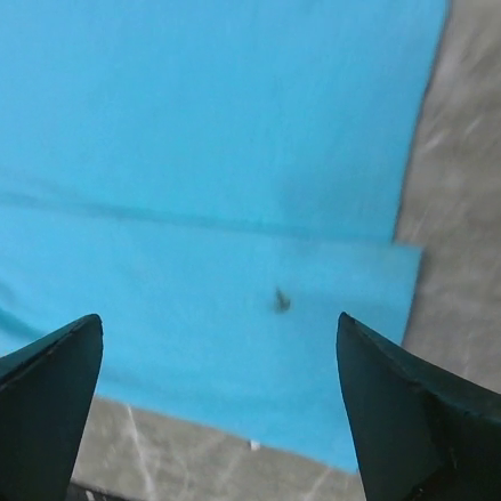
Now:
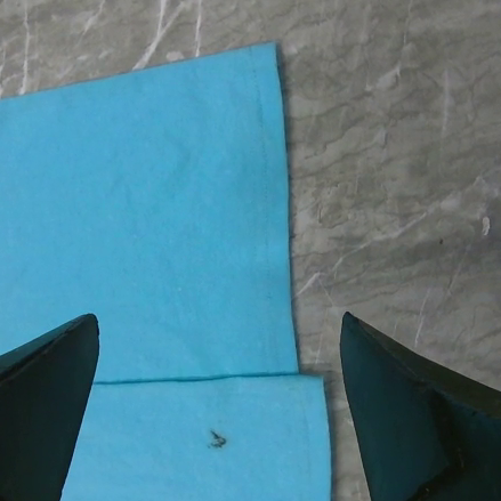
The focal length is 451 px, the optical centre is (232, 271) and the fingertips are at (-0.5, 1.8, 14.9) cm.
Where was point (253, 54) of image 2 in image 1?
out of view
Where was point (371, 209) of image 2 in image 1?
out of view
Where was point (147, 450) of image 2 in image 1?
[201, 300]
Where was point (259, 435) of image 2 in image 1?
[329, 305]
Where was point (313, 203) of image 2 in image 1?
[466, 45]
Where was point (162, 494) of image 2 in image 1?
[206, 351]
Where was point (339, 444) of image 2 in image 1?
[413, 332]
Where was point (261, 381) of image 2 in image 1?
[348, 246]
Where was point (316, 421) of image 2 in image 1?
[398, 301]
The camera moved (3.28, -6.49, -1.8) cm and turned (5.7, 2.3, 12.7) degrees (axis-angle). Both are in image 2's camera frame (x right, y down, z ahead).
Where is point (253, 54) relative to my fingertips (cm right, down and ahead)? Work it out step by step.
Match in image 1: out of view, so can't triangulate
Depth ≈ 22.0 cm
Right of the camera = (x - centre x) · depth / focal length = (253 - 232) · 22.0 / 451 = 1.0 cm
Down from the camera = (y - centre y) · depth / focal length = (54 - 271) · 22.0 / 451 = -10.6 cm
From the fingertips = (right, down, depth) - fingertips = (1.0, -10.6, 22.0) - (-0.5, 1.8, 14.9) = (1.5, -12.4, 7.1) cm
Between the fingers? no
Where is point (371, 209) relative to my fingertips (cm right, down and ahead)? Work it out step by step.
Match in image 1: out of view, so can't triangulate
Depth ≈ 22.4 cm
Right of the camera = (x - centre x) · depth / focal length = (371 - 232) · 22.4 / 451 = 6.9 cm
Down from the camera = (y - centre y) · depth / focal length = (209 - 271) · 22.4 / 451 = -3.1 cm
From the fingertips = (right, down, depth) - fingertips = (6.9, -3.1, 22.4) - (-0.5, 1.8, 14.9) = (7.4, -4.9, 7.5) cm
Between the fingers? no
